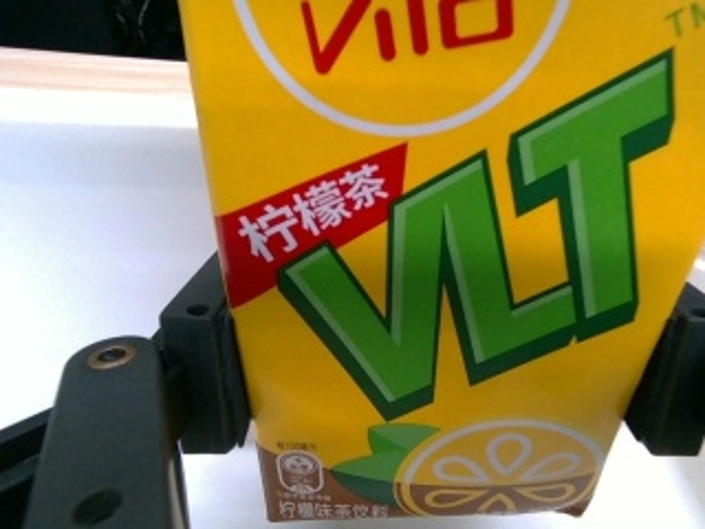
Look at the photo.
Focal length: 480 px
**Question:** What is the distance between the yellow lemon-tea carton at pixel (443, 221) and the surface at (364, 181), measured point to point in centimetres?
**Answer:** 1.1 centimetres

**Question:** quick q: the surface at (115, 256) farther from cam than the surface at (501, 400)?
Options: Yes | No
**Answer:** Yes

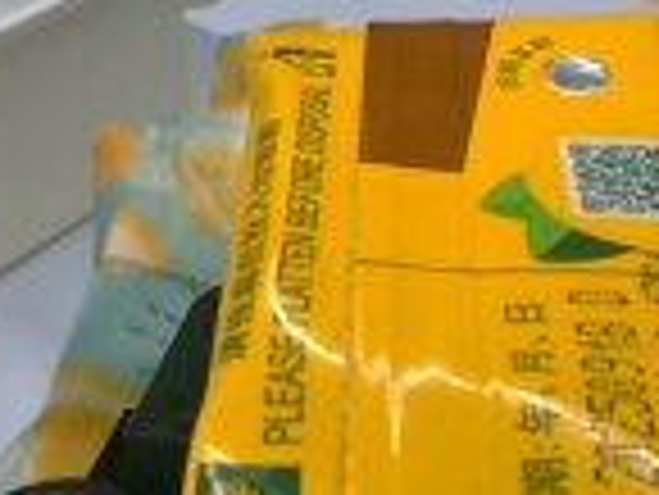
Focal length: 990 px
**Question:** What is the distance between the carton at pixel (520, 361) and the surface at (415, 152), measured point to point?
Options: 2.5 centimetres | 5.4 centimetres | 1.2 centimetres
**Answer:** 2.5 centimetres

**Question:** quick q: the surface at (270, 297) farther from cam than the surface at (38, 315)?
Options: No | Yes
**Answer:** No

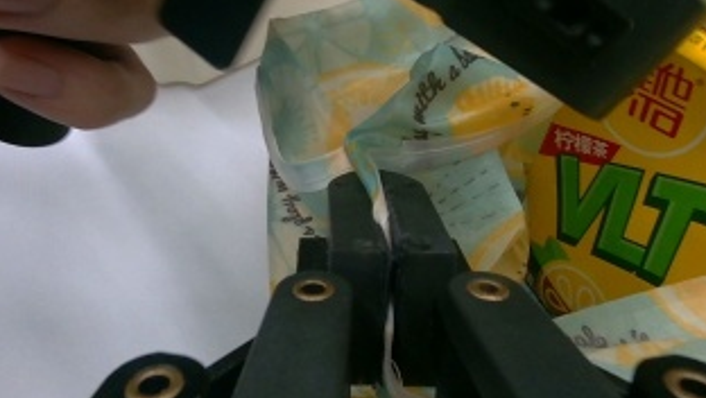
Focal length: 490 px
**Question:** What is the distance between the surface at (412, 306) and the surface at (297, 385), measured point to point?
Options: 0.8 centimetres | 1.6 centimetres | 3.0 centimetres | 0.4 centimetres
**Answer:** 3.0 centimetres

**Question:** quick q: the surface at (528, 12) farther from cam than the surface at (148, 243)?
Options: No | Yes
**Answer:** No

